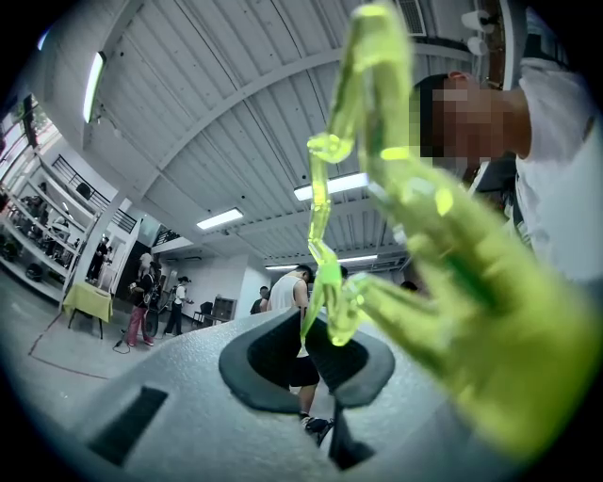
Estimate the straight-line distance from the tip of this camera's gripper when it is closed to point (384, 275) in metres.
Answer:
5.35

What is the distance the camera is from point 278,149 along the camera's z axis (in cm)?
161.0

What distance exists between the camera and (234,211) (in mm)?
2018

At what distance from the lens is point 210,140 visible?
56.37 inches

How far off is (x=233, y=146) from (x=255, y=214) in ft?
4.58

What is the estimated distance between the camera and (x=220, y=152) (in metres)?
1.60

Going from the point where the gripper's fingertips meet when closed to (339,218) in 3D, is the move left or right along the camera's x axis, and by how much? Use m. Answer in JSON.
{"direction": "right", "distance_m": 0.748}

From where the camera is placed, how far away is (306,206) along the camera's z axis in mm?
2501

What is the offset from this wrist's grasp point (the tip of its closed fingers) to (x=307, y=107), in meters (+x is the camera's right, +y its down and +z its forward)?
(0.050, -1.418, 1.060)

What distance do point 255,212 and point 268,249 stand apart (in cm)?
174.1

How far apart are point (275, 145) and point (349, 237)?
260.6cm

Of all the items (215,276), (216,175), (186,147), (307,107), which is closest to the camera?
(307,107)

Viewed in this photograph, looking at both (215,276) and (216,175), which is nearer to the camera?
(216,175)

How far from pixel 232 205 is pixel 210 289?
10.625 feet

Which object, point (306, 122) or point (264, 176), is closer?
point (306, 122)

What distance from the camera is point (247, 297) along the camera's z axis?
155.67 inches

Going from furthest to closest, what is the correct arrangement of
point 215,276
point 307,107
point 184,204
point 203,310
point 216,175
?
point 215,276, point 203,310, point 184,204, point 216,175, point 307,107

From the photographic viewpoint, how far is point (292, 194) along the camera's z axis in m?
2.26

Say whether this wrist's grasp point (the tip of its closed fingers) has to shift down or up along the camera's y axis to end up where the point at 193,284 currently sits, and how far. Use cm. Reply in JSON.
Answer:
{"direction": "down", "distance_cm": 165.1}

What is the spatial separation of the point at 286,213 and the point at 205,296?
13.058ft

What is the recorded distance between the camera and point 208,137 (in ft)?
4.58

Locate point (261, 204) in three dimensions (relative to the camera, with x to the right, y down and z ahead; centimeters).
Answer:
(-74.0, -61.8, 250.5)

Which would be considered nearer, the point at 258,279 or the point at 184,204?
the point at 184,204

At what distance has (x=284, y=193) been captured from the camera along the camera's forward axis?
7.403ft

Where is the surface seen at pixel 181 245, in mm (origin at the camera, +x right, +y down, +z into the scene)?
(-4093, 232, 3978)

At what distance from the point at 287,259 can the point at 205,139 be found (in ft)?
12.71

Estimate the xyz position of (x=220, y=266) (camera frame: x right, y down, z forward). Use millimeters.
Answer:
(-2772, 966, 4375)
